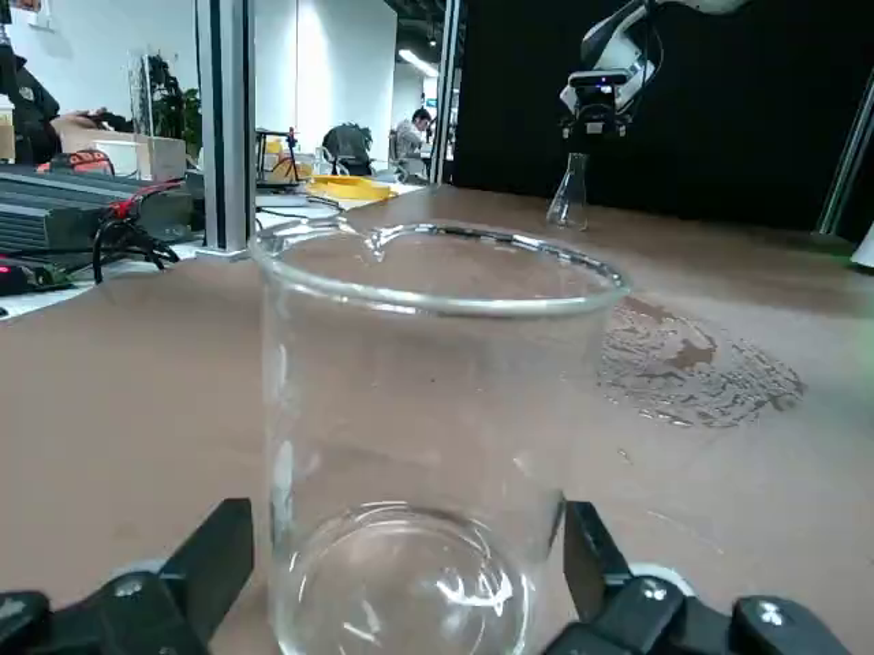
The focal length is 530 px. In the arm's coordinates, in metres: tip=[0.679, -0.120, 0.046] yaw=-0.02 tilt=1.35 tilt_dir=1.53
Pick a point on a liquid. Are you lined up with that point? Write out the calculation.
Liquid: at (392, 576)
Spot straight below the gripper: (407, 563)
Offset right in the image ≈ -0.004 m
Offset up in the image ≈ -0.003 m
Image right, in the arm's axes = (cos(yaw), sin(yaw)) = (cos(-0.02), sin(-0.02)) = (1.000, -0.020)
Image up, in the arm's axes = (-sin(yaw), cos(yaw)) = (0.020, 1.000)
Move = offset right × image right + offset up × image up = -0.004 × (1.000, -0.020) + (-0.003) × (0.020, 1.000) = (-0.004, -0.003) m
New position = tip + move = (0.679, -0.120) + (-0.004, -0.003) = (0.675, -0.123) m
Length of the move = √((-0.004)² + (-0.003)²) = 0.005 m
Lined up (within 0.02 m)? 0.005 < 0.02, so yes
